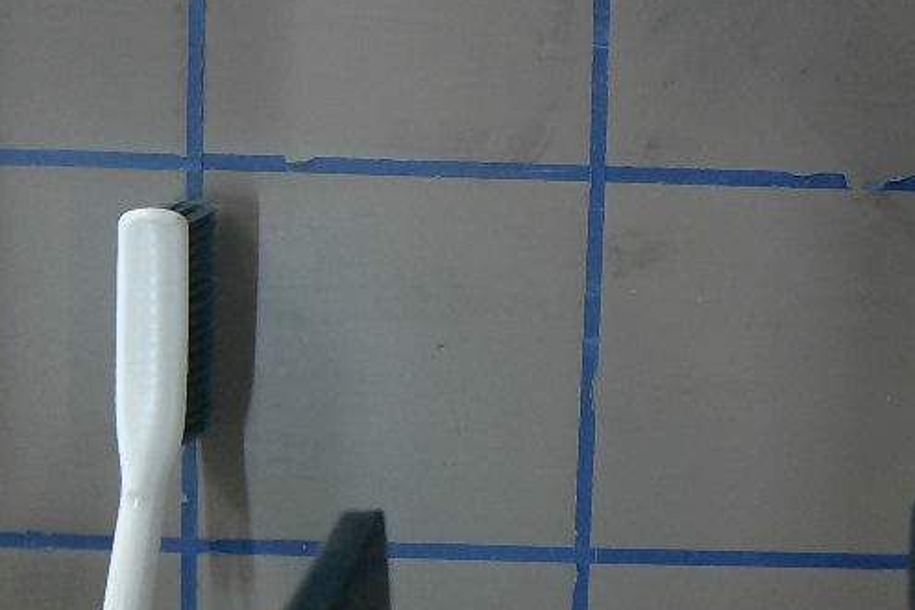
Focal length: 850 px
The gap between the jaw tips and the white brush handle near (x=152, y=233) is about 394 millimeters.
